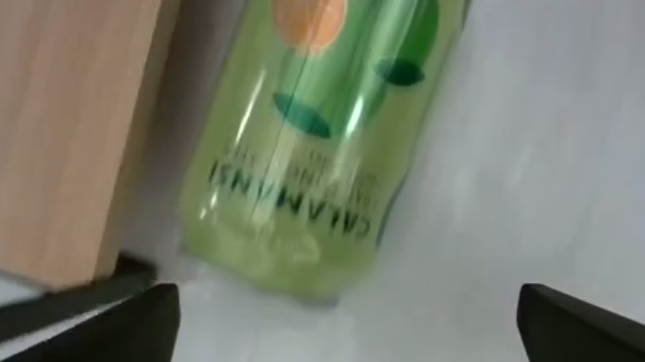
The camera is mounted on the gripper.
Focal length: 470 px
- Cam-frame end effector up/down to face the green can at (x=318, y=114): up
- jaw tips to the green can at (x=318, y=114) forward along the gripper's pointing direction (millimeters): 24
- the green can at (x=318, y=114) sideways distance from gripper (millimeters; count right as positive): -6
